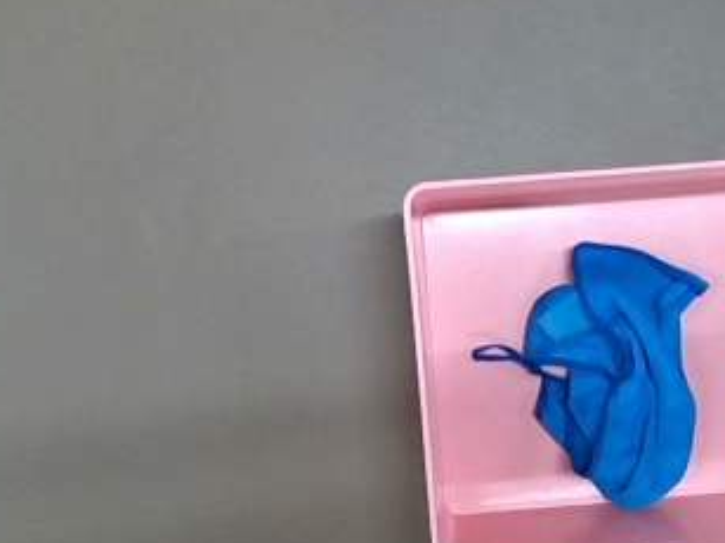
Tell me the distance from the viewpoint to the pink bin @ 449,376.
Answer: 639 millimetres
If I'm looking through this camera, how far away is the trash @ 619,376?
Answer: 597 millimetres
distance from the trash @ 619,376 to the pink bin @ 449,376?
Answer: 118 millimetres
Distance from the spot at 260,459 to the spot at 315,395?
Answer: 61 millimetres
